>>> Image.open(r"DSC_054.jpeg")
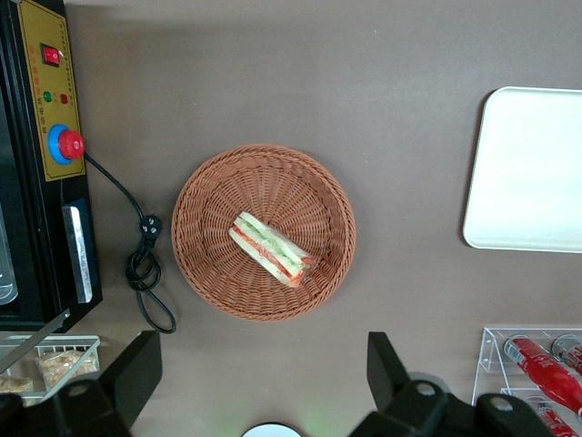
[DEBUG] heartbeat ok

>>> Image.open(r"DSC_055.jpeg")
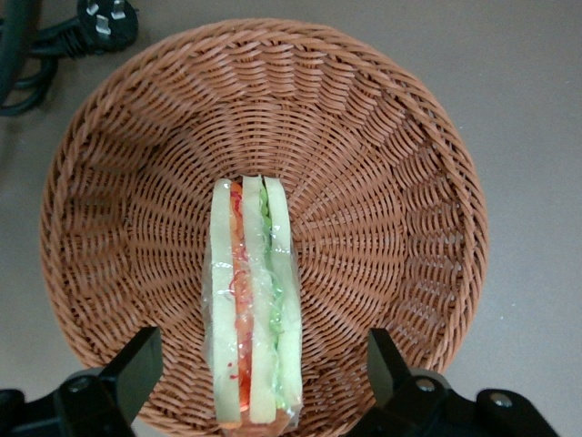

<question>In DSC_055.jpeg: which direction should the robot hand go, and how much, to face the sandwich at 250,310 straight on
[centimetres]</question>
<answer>1.1 cm left, 0.0 cm up</answer>
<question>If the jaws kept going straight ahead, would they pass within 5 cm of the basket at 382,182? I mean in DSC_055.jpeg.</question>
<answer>No</answer>
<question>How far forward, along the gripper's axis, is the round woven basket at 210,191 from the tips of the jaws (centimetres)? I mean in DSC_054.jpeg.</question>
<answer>42.7 cm</answer>
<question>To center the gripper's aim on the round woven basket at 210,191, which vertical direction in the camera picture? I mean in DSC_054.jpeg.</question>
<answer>Up</answer>
